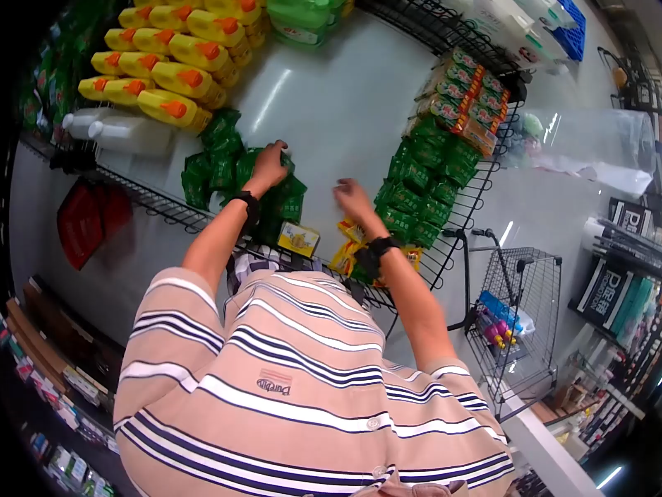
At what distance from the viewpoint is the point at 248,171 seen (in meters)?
0.598

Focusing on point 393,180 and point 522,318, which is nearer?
point 393,180

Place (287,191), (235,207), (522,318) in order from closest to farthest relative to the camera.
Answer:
(235,207), (287,191), (522,318)

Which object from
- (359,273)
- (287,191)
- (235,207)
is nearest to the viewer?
(235,207)

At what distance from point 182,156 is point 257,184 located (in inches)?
11.56

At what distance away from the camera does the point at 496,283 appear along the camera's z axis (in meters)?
1.091

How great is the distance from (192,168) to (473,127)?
0.739 metres

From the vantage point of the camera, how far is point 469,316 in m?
1.203

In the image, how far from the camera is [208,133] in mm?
543

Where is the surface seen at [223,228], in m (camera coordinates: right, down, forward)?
(-0.165, -0.030, 0.364)

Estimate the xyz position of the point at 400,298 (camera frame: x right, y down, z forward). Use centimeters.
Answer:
(12.0, 8.8, 42.9)

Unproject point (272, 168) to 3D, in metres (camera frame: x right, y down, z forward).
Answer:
(-0.126, -0.168, 0.510)

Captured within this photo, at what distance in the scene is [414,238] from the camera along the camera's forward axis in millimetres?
679

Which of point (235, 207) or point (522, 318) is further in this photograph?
point (522, 318)

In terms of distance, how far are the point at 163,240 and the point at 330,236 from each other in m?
0.987

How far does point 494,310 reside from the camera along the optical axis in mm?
1013

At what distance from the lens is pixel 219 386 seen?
0.161 meters

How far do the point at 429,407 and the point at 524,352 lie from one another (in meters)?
1.380

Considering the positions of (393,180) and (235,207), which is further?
(393,180)

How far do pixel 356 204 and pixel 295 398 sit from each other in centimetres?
42.1

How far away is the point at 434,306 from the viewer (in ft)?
1.233

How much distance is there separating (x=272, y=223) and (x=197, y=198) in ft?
0.721

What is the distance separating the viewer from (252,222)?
0.667 meters
